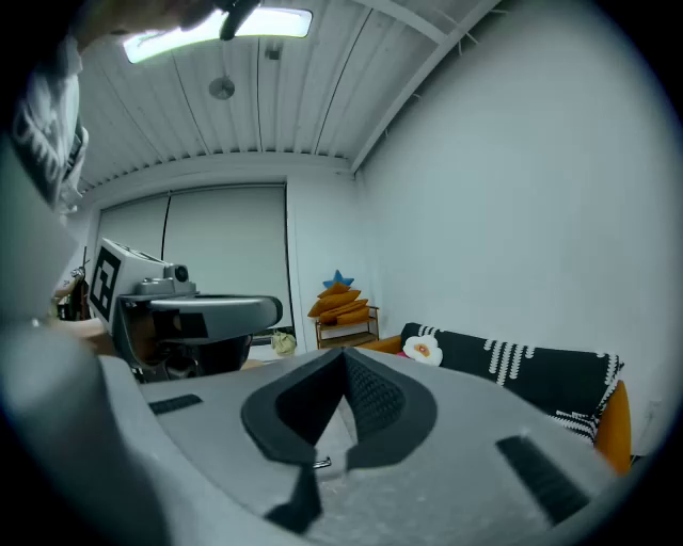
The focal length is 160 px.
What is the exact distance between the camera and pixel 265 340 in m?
1.898

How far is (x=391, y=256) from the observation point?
5.764ft

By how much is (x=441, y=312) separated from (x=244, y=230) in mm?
2351

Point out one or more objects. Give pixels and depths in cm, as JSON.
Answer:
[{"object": "white pillow", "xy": [424, 349], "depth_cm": 105.8}]

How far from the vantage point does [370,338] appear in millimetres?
1786

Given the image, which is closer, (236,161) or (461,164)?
(461,164)

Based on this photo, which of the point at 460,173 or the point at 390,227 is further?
the point at 390,227

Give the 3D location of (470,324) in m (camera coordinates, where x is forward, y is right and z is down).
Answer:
(0.927, 0.879, 0.388)

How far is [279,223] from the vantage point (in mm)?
2025

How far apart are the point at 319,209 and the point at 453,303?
181.8 centimetres

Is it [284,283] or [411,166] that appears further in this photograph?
[284,283]

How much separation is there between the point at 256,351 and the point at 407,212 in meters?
2.318

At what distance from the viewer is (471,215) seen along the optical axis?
892mm

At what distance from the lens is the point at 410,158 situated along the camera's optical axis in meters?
1.322

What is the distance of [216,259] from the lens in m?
1.698

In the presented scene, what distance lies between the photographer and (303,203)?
1.965 meters

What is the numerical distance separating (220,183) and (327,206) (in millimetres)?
1582

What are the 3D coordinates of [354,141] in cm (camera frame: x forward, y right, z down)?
(181.7, 13.8, -171.7)
